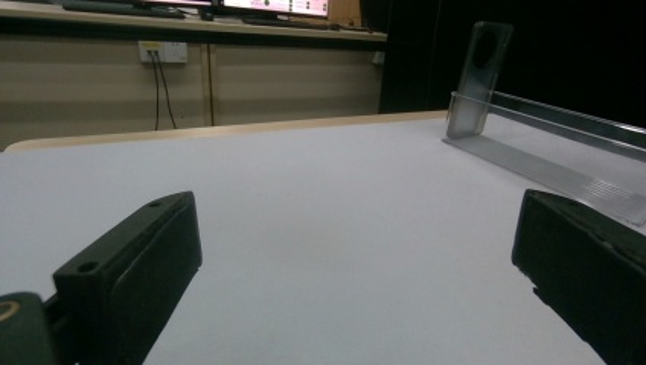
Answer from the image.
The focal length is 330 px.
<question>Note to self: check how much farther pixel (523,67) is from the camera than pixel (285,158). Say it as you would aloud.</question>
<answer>Twenty-nine inches</answer>
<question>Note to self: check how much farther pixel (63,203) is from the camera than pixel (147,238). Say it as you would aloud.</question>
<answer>Eight inches</answer>
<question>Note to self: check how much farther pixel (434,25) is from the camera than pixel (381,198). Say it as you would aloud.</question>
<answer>Forty-two inches</answer>
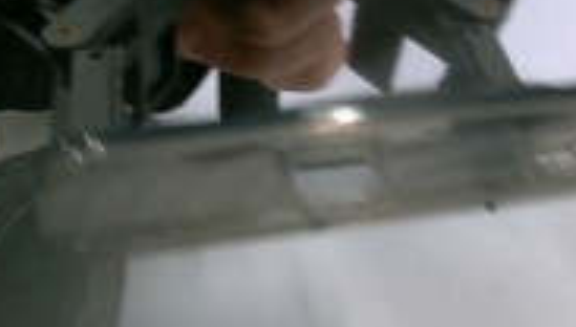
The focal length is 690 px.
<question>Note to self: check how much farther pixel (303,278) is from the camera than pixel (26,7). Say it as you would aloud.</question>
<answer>Five inches</answer>
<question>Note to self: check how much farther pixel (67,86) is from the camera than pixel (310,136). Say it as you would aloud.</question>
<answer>Three inches</answer>
